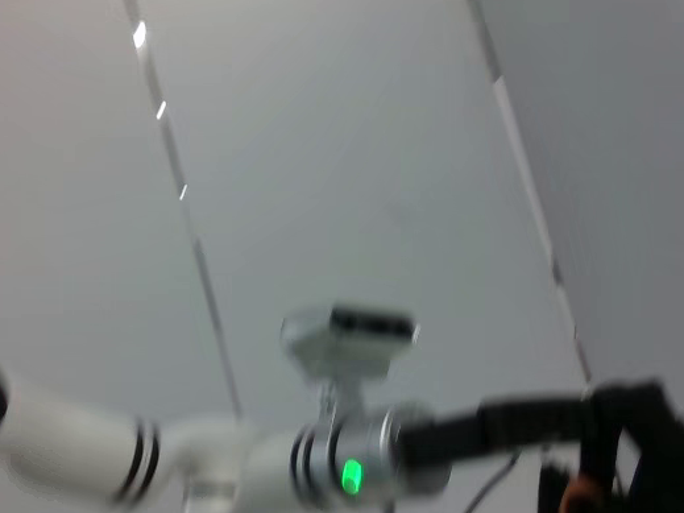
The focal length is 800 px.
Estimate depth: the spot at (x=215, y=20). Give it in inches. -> 36.7 inches
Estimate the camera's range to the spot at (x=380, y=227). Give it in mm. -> 942 millimetres
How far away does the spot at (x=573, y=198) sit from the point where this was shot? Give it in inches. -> 36.2 inches
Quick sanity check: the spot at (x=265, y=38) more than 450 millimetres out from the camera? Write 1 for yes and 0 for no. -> 1
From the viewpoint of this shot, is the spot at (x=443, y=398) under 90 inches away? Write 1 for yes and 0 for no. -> 1
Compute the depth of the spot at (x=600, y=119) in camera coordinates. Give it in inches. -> 33.6 inches
